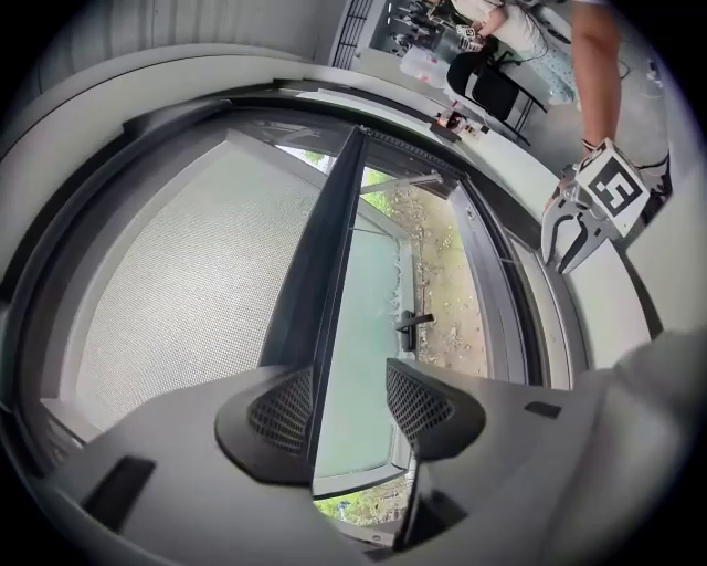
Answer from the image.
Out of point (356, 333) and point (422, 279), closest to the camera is point (356, 333).
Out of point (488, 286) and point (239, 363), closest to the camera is point (239, 363).
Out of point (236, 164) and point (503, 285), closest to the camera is point (503, 285).
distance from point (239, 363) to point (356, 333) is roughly 26.1 centimetres
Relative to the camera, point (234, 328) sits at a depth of 25.7 centimetres.
